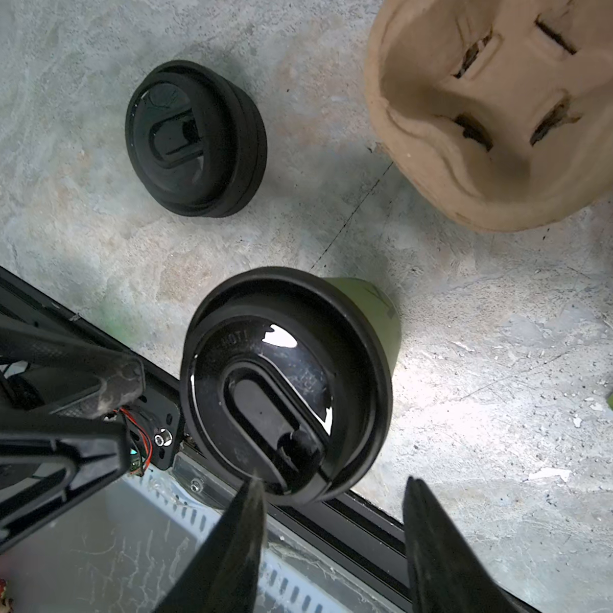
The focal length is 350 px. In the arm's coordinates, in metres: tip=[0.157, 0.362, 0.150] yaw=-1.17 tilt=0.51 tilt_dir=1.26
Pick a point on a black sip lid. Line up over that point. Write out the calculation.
Black sip lid: pixel (285, 369)
Spot straight below the gripper: (351, 458)
Offset right in the picture ≈ -0.024 m
Offset up in the picture ≈ 0.025 m
Picture right, in the arm's axes = (cos(yaw), sin(yaw)) = (cos(-1.17), sin(-1.17)) = (0.390, -0.921)
Picture up, in the arm's axes = (-sin(yaw), cos(yaw)) = (0.921, 0.390)
Move = offset right × picture right + offset up × picture up = -0.024 × (0.390, -0.921) + 0.025 × (0.921, 0.390) = (0.014, 0.032) m
Goal = tip + move = (0.157, 0.362) + (0.014, 0.032) = (0.171, 0.394) m
Distance to move = √(0.014² + 0.032²) = 0.035 m
Lined up before the move (within 0.02 m)? 0.035 ≥ 0.02, so no
